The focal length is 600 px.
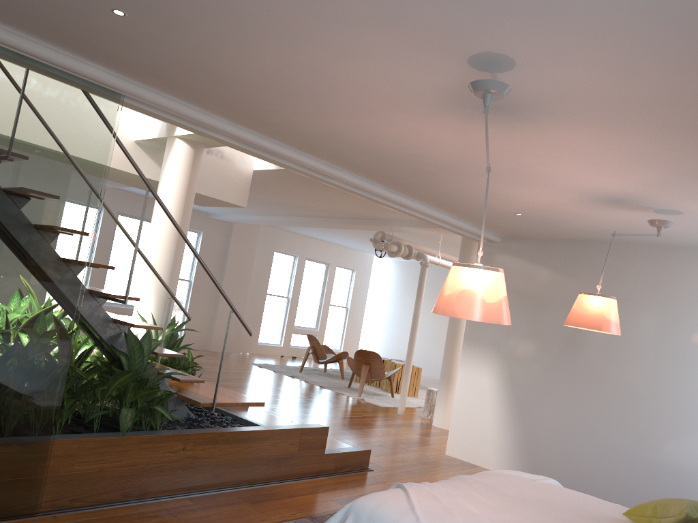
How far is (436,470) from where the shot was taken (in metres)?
5.58

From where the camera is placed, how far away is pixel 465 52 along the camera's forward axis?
88.1 inches

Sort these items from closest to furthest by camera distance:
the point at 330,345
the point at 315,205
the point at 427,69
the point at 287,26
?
the point at 287,26 < the point at 427,69 < the point at 315,205 < the point at 330,345

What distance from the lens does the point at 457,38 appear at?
7.01 feet

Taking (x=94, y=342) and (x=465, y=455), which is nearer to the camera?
(x=94, y=342)

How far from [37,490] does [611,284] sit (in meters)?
4.77

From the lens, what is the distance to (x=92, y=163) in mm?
3217

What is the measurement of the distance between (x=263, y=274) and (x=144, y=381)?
31.1 feet

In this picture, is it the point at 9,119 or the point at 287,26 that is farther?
the point at 9,119

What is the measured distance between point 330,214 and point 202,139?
4.12 metres

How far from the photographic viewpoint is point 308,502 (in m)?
4.09

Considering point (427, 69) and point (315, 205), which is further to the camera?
point (315, 205)

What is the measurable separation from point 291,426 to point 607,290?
3.11m

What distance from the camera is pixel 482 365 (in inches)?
246

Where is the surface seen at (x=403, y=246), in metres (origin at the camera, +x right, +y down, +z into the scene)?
(0.75, -0.20, 8.34)

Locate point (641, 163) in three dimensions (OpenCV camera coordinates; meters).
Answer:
(1.53, -0.51, 3.17)

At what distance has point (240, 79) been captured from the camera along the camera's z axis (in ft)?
9.62

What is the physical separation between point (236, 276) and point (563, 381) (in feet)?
26.9

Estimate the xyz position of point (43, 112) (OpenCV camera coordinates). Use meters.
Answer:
(-1.52, -0.74, 3.02)

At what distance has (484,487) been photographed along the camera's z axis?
3041 mm

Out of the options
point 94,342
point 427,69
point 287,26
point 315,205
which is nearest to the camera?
point 287,26

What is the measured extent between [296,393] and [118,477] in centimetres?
527

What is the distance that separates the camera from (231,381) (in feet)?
28.7
